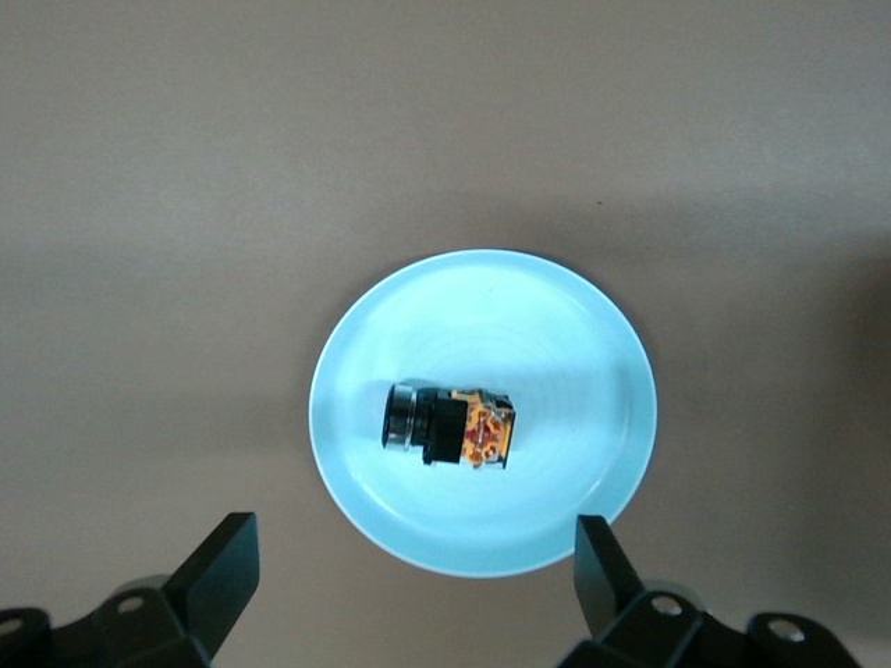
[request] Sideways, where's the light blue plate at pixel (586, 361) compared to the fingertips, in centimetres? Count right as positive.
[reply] 8.5
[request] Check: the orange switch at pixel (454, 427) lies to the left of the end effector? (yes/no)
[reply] No.
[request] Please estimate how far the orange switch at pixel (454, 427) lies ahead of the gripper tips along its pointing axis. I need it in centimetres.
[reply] 11.3
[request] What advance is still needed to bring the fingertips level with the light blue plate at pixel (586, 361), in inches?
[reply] 5.3
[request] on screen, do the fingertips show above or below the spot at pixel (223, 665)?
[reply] Above.
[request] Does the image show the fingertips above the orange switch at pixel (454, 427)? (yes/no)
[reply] No.
